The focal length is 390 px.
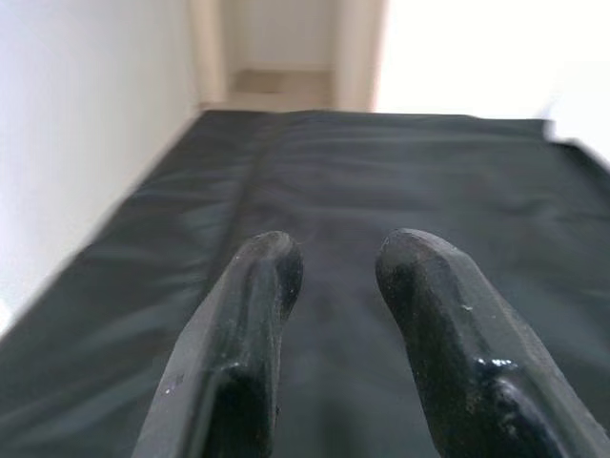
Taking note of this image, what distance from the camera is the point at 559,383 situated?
5.6 centimetres

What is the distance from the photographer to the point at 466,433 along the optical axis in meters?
0.061

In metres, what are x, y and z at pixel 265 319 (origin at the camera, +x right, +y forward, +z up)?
(-0.007, 0.067, -0.016)

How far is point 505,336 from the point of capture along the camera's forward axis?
60 mm

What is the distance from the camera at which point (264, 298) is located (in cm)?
7.0

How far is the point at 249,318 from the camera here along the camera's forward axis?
6.5cm

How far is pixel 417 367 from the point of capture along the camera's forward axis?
0.253ft

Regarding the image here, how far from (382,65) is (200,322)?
2.784 feet

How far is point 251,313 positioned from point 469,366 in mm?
35

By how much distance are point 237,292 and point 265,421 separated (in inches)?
0.85

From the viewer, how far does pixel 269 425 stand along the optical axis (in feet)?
0.214

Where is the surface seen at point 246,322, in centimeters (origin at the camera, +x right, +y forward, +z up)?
(-1.0, 6.3, -1.5)

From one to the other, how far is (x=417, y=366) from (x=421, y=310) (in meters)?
0.012

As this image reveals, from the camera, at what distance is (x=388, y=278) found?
0.093m

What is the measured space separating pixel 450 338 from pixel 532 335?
1.3cm

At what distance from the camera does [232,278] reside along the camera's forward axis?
0.242 feet

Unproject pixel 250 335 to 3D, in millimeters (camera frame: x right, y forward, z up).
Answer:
(-9, 62, -17)
